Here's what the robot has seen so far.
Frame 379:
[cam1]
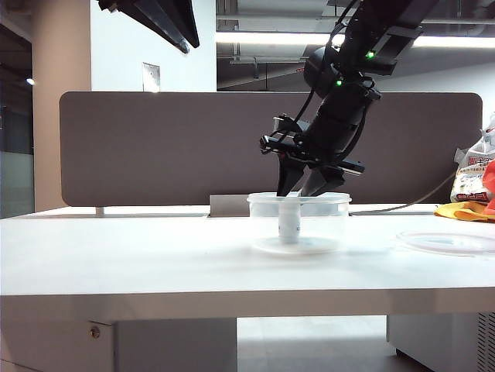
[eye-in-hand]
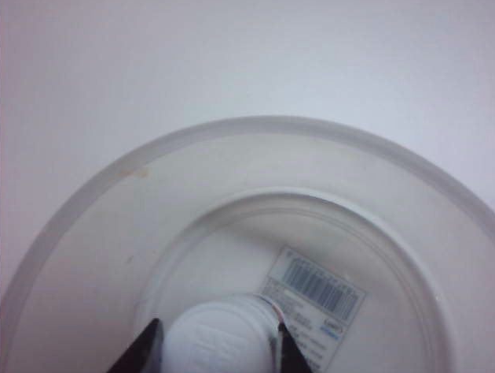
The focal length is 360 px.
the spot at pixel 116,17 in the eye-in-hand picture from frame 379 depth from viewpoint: 212 mm
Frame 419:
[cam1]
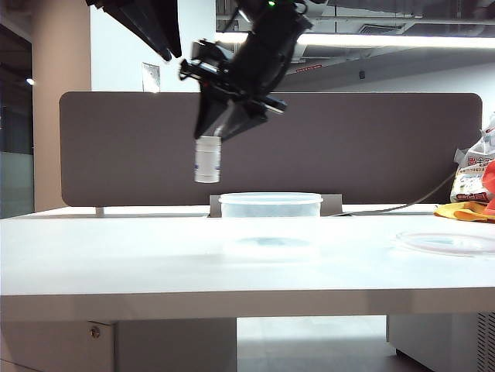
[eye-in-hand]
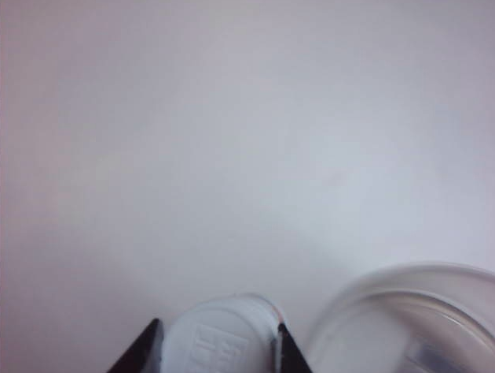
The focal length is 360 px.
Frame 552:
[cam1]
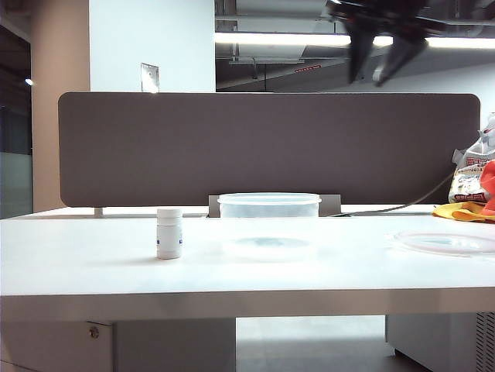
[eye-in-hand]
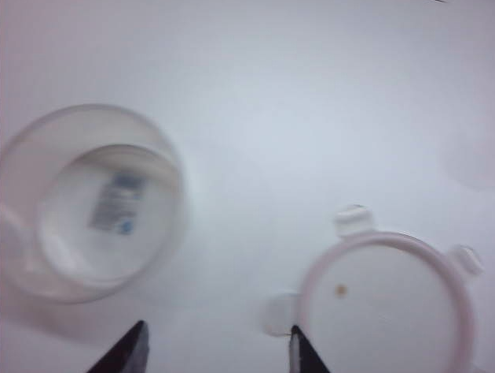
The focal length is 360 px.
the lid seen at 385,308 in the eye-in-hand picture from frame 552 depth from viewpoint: 321 mm
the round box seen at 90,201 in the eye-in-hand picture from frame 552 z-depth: 347 mm
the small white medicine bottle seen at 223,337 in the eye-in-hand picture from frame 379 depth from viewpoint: 95 mm
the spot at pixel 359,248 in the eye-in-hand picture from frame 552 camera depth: 333 mm
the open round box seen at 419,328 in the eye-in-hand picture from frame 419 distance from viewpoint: 229 mm
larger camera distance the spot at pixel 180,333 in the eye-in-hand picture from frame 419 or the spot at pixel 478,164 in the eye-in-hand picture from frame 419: the spot at pixel 478,164 in the eye-in-hand picture from frame 419
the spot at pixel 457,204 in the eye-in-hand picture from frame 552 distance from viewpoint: 344 mm
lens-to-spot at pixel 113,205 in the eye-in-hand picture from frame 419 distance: 295 mm
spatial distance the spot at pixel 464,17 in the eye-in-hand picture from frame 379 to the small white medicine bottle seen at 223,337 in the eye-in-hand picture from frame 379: 178 mm
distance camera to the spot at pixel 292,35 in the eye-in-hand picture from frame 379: 185 mm
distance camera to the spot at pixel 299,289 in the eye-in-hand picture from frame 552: 328 mm
